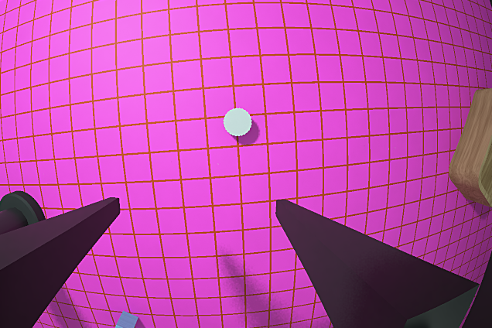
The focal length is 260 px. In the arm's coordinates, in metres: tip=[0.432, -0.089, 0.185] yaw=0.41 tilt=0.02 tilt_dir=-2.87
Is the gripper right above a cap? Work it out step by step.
Cap: at (237, 121)
Spot straight below the gripper: (206, 169)
Offset right in the image ≈ 0.034 m
Offset up in the image ≈ 0.053 m
Image right, in the arm's axes = (cos(yaw), sin(yaw)) = (cos(0.41), sin(0.41)) = (0.917, 0.399)
Image up, in the arm's axes = (-sin(yaw), cos(yaw)) = (-0.399, 0.917)
Move = offset right * image right + offset up * image up = 0.034 * (0.917, 0.399) + 0.053 * (-0.399, 0.917) = (0.010, 0.062) m
Target = tip + move = (0.432, -0.089) + (0.010, 0.062) = (0.442, -0.027) m
Distance to move = sqrt(0.010^2 + 0.062^2) = 0.063 m
Lined up (within 0.02 m)? 0.063 >= 0.02, so no
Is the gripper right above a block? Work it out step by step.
Block: at (126, 322)
Spot straight below the gripper: (206, 169)
Offset right in the image ≈ -0.114 m
Offset up in the image ≈ -0.224 m
Image right, in the arm's axes = (cos(yaw), sin(yaw)) = (cos(0.41), sin(0.41)) = (0.917, 0.399)
Image up, in the arm's axes = (-sin(yaw), cos(yaw)) = (-0.399, 0.917)
Move = offset right * image right + offset up * image up = -0.114 * (0.917, 0.399) + (-0.224) * (-0.399, 0.917) = (-0.015, -0.251) m
Target = tip + move = (0.432, -0.089) + (-0.015, -0.251) = (0.417, -0.340) m
Distance to move = sqrt((-0.015)^2 + (-0.251)^2) = 0.251 m
Lined up (within 0.02 m)? 0.251 >= 0.02, so no
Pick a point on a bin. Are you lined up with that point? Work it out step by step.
Bin: at (480, 145)
Spot straight below the gripper: (206, 169)
Offset right in the image ≈ 0.399 m
Offset up in the image ≈ 0.034 m
Image right, in the arm's axes = (cos(yaw), sin(yaw)) = (cos(0.41), sin(0.41)) = (0.917, 0.399)
Image up, in the arm's axes = (-sin(yaw), cos(yaw)) = (-0.399, 0.917)
Move = offset right * image right + offset up * image up = 0.399 * (0.917, 0.399) + 0.034 * (-0.399, 0.917) = (0.352, 0.190) m
Target = tip + move = (0.432, -0.089) + (0.352, 0.190) = (0.784, 0.101) m
Distance to move = sqrt(0.352^2 + 0.190^2) = 0.400 m
Lined up (within 0.02 m)? 0.400 >= 0.02, so no
